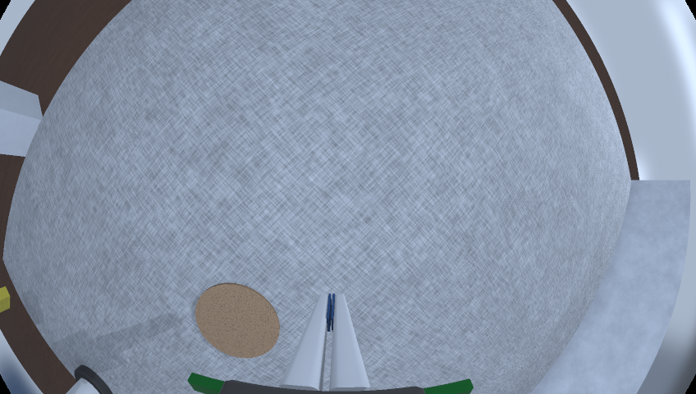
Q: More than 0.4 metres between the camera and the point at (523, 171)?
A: No
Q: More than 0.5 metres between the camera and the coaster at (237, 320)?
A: No
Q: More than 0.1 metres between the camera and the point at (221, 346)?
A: Yes
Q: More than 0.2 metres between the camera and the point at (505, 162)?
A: Yes
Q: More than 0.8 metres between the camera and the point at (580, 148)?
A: No
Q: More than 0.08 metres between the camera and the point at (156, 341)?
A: Yes
